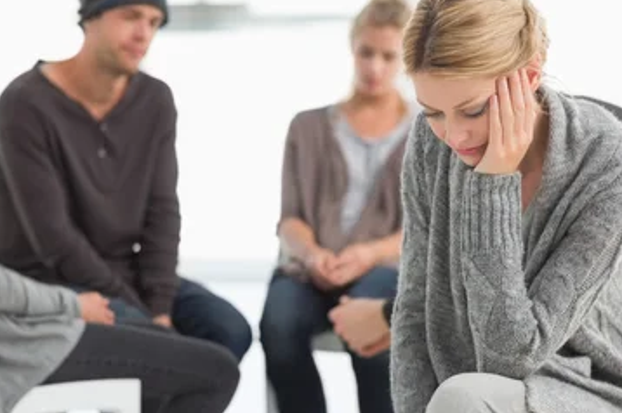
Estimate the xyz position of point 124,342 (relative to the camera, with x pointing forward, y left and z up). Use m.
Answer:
(4.42, 0.34, -0.25)

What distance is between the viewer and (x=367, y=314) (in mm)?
4856

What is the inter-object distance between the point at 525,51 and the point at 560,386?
1.40 feet

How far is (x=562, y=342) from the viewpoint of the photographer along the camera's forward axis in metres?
3.10

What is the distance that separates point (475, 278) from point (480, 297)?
27 millimetres

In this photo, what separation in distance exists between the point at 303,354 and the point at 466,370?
188cm

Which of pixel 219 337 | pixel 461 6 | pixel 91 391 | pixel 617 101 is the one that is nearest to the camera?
pixel 461 6

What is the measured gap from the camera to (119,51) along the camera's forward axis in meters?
4.84

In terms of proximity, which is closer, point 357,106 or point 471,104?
point 471,104

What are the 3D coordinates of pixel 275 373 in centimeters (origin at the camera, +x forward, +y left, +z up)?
(520, 8, -35)

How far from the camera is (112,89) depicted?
496cm

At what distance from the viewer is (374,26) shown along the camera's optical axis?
211 inches

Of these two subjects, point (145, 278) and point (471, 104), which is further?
point (145, 278)

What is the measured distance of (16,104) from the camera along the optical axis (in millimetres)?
4831

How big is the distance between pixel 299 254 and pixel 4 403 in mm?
1274

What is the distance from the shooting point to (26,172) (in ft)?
15.8

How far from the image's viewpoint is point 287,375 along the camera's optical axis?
5.18 metres

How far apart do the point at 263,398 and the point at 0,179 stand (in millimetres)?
3173

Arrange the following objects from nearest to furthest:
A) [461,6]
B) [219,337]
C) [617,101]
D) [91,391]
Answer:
[461,6], [91,391], [219,337], [617,101]

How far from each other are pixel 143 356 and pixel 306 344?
2.57 ft

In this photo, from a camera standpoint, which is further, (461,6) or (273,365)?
(273,365)

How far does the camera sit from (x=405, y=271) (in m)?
3.36

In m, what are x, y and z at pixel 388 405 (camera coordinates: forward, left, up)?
(4.92, -0.15, -0.40)
